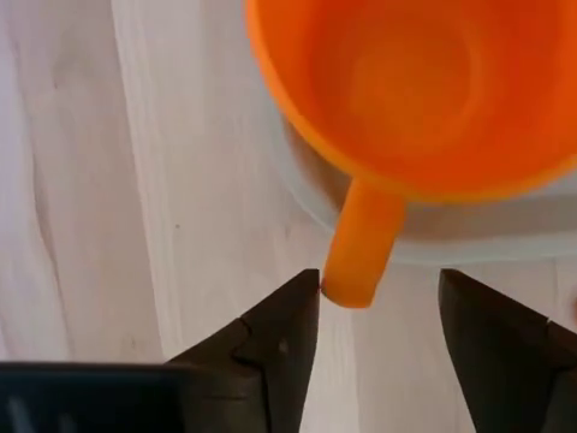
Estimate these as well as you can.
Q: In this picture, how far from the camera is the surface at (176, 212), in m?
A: approx. 0.180 m
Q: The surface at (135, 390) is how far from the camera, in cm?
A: approx. 3.8 cm
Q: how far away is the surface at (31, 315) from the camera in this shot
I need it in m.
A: approx. 0.196 m
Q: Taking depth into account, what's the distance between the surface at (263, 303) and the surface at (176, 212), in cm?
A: approx. 10.8 cm
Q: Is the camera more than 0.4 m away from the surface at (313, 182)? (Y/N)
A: N
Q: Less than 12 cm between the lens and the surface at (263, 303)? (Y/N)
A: Y
